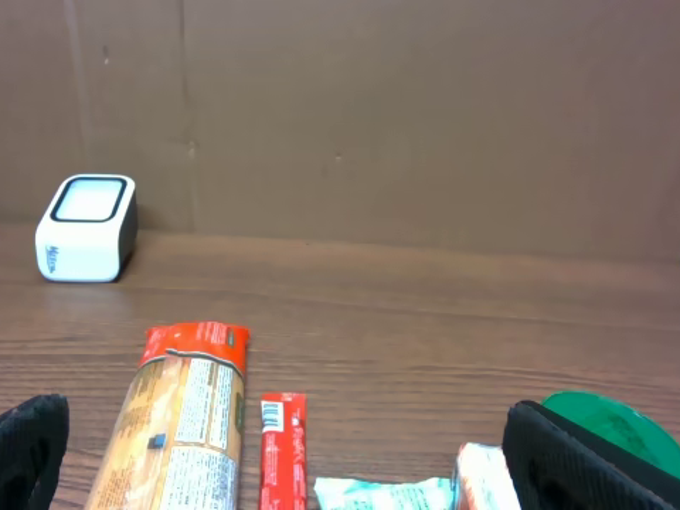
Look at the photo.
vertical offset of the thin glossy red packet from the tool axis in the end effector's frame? 170 millimeters down
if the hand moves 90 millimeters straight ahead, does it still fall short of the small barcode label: yes
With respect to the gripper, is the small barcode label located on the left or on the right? left
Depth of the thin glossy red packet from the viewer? 273 millimeters
